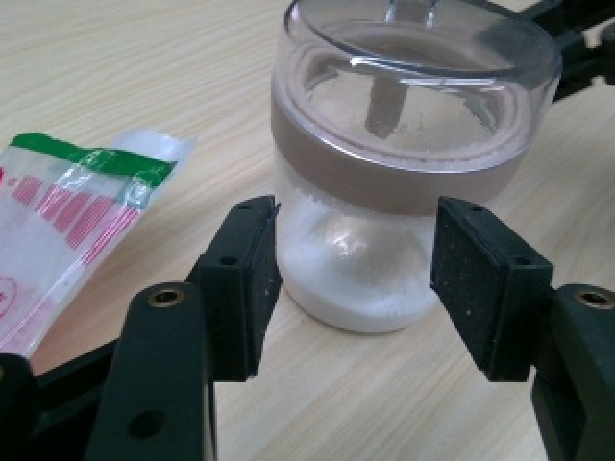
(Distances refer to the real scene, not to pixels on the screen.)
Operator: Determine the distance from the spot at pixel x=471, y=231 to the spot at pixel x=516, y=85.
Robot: approximately 5.6 cm
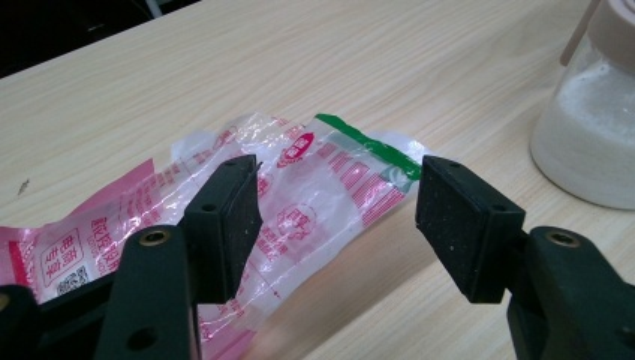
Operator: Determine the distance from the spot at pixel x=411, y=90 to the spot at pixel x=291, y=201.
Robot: approximately 15.4 cm
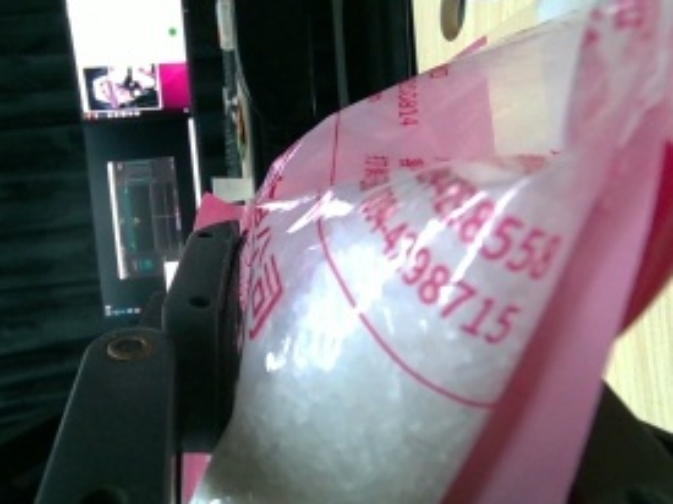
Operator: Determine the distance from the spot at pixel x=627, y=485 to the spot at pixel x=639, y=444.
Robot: approximately 0.8 cm
